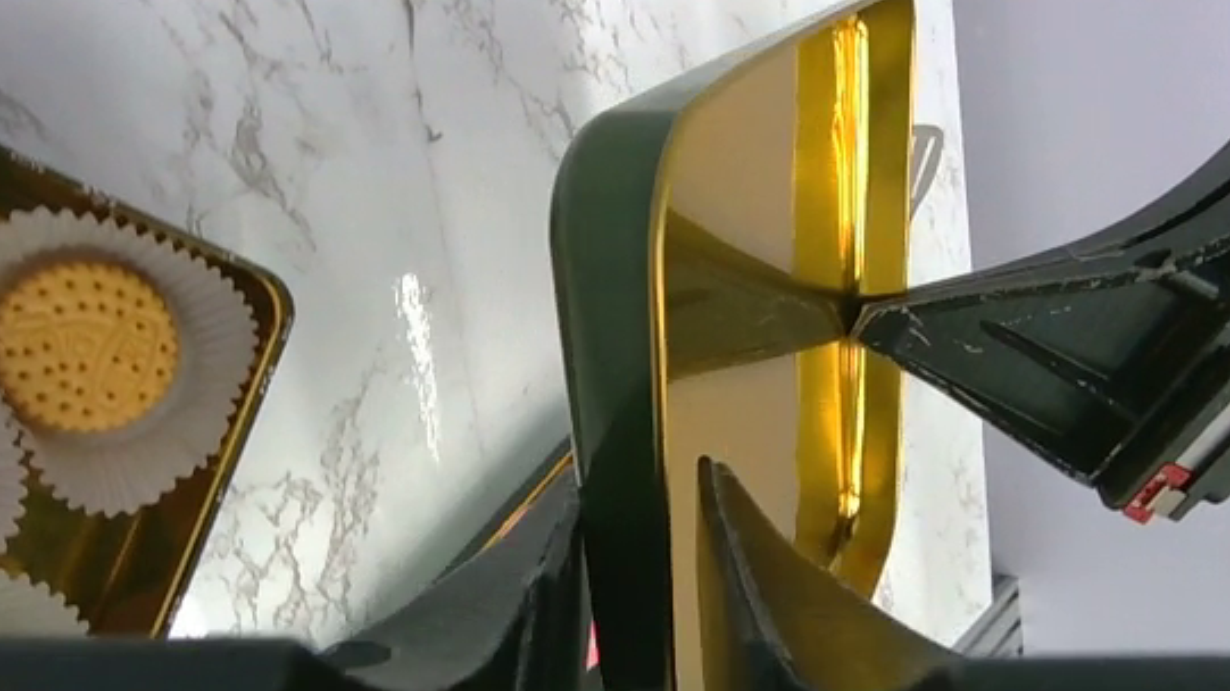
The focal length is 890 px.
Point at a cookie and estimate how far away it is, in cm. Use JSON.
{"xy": [78, 332], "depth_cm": 24.7}
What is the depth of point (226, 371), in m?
0.263
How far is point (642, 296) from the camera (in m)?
0.107
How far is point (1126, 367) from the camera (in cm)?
24.7
